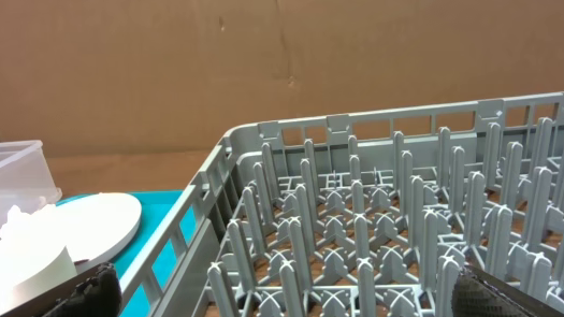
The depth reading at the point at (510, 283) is 277 millimeters.
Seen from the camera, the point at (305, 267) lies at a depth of 300 millimeters.
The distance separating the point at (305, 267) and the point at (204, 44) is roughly 449 millimeters.
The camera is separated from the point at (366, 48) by 542 millimeters.
